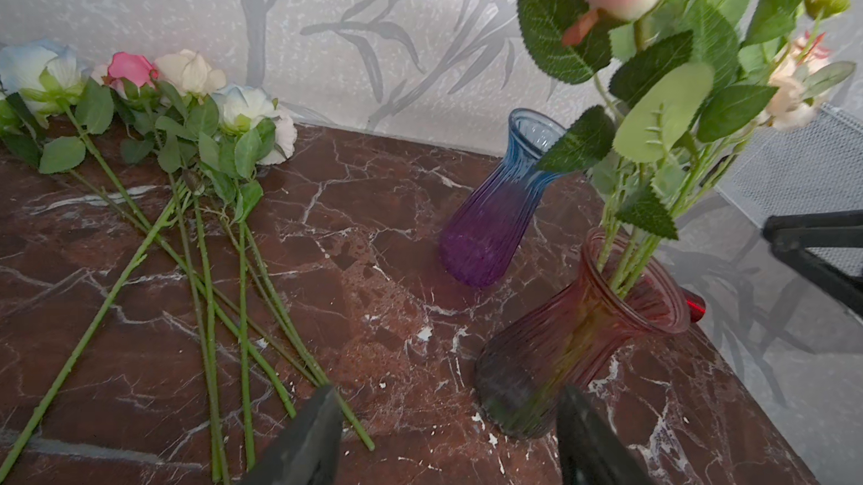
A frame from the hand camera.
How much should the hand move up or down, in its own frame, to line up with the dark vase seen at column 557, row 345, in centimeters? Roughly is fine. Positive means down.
18
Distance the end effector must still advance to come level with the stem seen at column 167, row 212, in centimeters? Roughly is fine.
28
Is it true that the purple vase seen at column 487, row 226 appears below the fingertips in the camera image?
no
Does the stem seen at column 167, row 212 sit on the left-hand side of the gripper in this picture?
yes
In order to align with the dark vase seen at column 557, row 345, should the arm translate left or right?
right
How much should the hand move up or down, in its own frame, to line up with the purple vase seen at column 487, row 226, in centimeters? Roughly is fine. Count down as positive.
16
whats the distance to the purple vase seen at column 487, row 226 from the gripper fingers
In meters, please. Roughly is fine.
0.38
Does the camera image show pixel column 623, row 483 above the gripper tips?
no
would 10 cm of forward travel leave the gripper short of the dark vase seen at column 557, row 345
yes
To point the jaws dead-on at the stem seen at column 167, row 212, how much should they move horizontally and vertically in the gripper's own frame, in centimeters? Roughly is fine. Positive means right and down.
-29, 10
